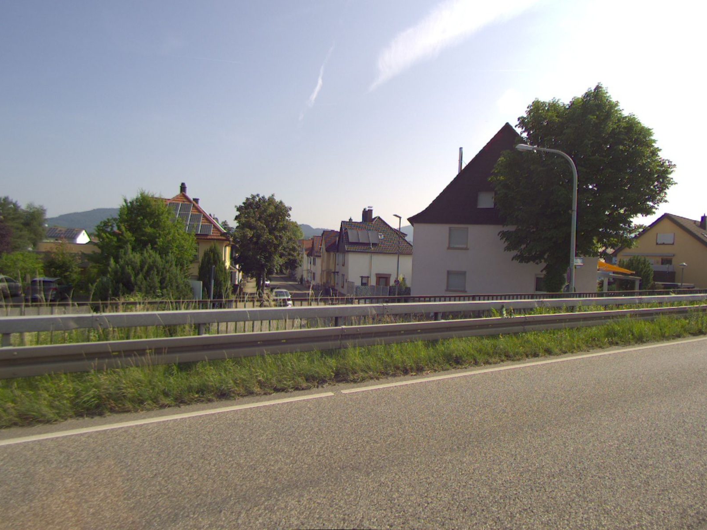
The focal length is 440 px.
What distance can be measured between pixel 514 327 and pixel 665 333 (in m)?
5.10

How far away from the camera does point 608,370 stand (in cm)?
678

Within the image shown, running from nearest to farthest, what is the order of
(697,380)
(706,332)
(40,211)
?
(697,380), (706,332), (40,211)

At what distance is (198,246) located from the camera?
35952mm

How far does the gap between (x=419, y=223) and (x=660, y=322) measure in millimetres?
21216

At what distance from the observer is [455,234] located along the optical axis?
3106 centimetres

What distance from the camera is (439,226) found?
31122mm

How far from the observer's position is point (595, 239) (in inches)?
1024

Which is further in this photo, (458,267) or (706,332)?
(458,267)

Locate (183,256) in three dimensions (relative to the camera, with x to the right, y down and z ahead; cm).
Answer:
(-1172, -56, 2964)

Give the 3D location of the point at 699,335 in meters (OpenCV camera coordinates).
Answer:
(8.34, 1.63, 10.75)

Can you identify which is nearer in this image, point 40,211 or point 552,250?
point 552,250

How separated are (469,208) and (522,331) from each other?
76.7ft

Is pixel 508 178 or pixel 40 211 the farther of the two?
pixel 40 211

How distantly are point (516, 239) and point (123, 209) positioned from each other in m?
25.3

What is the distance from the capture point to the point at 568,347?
27.5 feet

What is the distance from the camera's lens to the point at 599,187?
76.3ft

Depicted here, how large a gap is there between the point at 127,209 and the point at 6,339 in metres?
28.0

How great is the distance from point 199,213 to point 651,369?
35793 millimetres

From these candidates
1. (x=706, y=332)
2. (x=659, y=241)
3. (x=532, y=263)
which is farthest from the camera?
(x=659, y=241)

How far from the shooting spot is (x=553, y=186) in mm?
23196

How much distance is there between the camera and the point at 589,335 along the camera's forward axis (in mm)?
9281

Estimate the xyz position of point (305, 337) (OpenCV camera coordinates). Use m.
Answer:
(-0.66, 0.95, 5.93)
